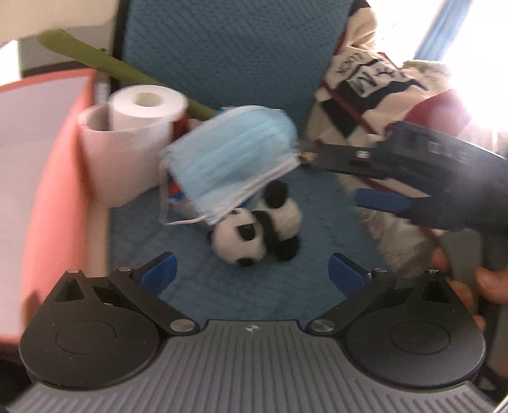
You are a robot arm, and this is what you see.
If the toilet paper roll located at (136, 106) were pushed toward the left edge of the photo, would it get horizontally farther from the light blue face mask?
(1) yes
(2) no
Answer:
1
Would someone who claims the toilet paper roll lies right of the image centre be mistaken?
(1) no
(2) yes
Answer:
2
